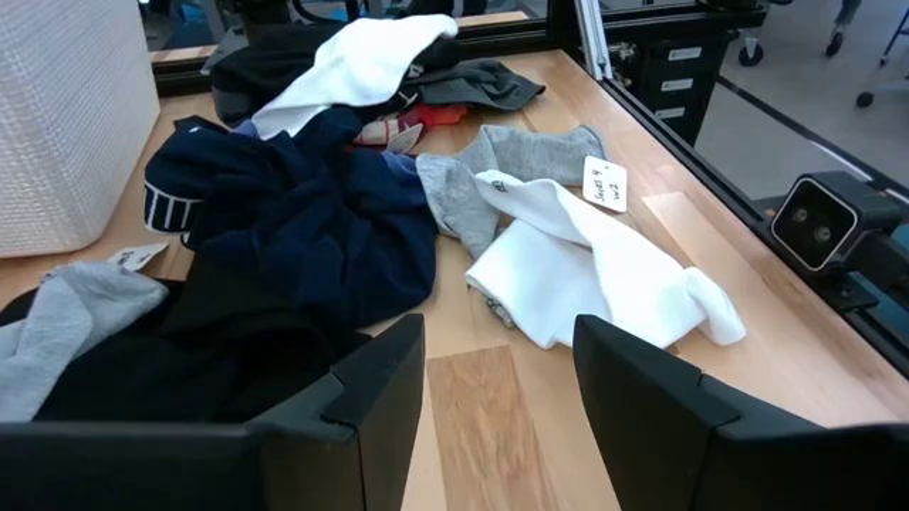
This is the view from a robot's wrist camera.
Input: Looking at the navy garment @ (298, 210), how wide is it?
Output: 18.3 centimeters
